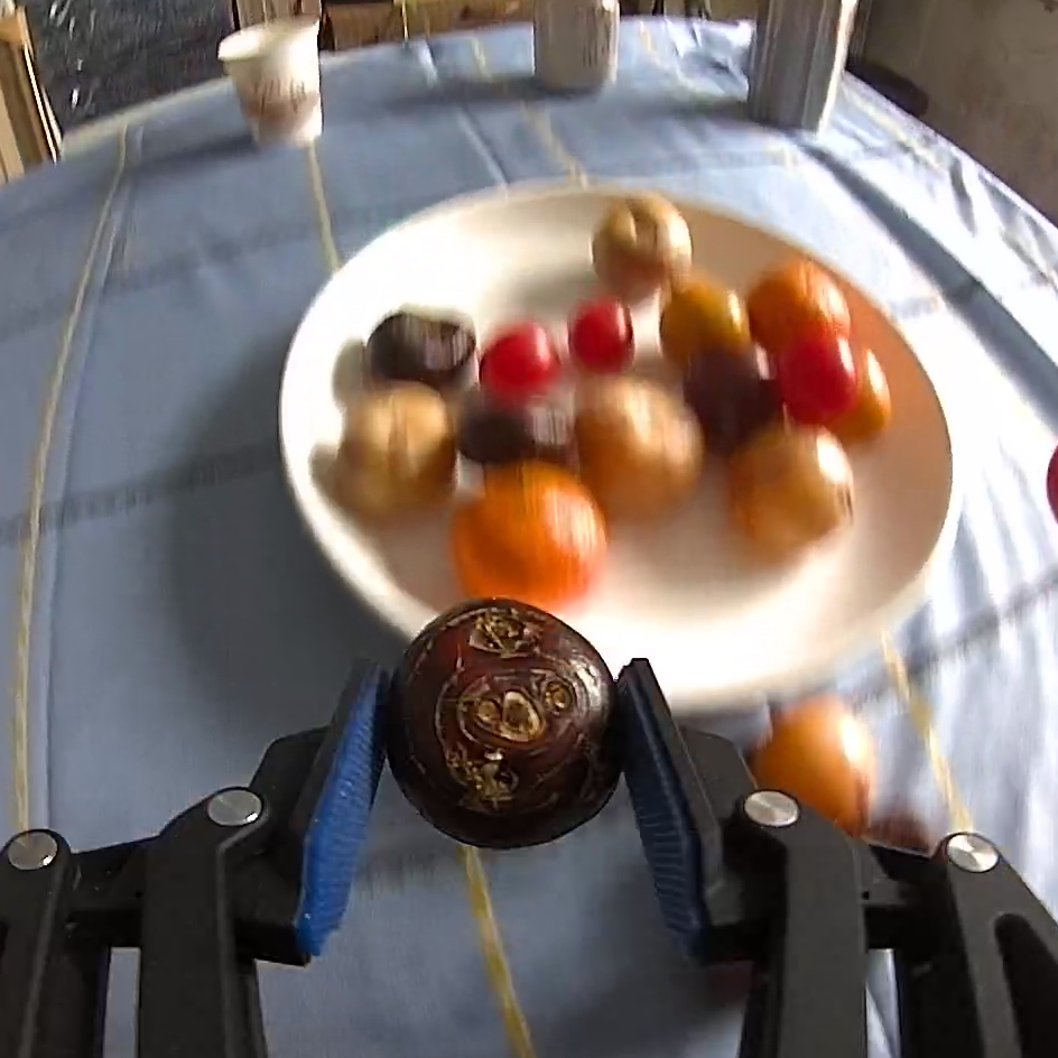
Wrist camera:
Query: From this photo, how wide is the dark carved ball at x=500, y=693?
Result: About 1.4 inches across.
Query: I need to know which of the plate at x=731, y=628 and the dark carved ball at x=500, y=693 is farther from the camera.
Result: The plate is the more distant one.
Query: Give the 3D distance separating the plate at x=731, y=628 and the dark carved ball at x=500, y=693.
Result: Around 5.1 inches.
